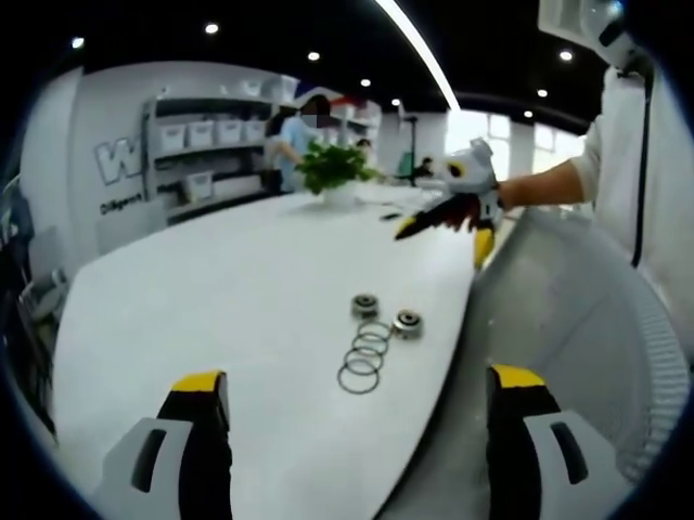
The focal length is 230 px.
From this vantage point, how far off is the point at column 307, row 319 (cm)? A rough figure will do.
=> 31
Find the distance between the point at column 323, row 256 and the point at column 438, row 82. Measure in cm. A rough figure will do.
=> 414
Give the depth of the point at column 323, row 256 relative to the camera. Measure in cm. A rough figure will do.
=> 51
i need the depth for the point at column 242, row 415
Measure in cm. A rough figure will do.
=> 17
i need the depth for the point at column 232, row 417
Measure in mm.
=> 163
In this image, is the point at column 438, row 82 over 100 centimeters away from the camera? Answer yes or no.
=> yes
